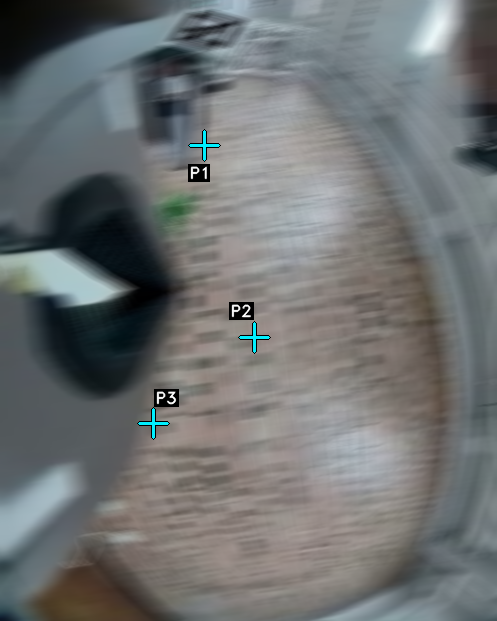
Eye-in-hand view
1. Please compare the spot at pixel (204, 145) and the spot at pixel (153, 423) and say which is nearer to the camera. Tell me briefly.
The spot at pixel (153, 423), it seems.
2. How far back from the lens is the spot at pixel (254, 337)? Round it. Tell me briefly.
28 inches, roughly.
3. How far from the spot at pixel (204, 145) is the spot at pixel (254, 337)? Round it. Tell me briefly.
roughly 45 inches
